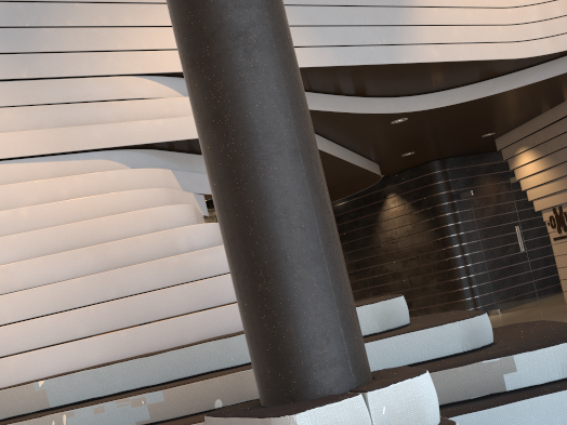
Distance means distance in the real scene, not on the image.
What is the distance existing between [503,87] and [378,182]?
6.24 metres

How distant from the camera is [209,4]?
9.99 feet

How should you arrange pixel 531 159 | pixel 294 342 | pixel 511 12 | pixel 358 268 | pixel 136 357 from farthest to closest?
pixel 358 268
pixel 531 159
pixel 511 12
pixel 136 357
pixel 294 342

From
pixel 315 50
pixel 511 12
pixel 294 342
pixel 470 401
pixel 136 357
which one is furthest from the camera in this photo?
pixel 511 12

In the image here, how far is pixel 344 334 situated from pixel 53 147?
155 inches

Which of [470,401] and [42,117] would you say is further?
[42,117]

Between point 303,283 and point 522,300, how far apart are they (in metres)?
12.9

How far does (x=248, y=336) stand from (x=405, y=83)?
7.18 meters

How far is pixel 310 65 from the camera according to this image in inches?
321

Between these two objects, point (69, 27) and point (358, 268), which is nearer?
point (69, 27)

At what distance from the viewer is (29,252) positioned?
578cm

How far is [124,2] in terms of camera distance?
715 centimetres

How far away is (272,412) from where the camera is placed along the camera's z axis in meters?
2.81

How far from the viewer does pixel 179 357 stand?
5070 millimetres

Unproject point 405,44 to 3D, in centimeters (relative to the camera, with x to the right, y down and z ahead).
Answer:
(112, -154, 903)

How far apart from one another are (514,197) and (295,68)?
12.6m

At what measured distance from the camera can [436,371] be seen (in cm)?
441

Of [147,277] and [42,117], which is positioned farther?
[42,117]

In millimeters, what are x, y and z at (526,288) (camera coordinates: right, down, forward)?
(3843, 1209, 15186)

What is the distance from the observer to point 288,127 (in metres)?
3.03

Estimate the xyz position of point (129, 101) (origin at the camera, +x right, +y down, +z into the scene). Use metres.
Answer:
(-1.12, -0.80, 6.97)

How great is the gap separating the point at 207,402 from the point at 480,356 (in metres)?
1.40

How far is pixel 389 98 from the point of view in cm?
1035
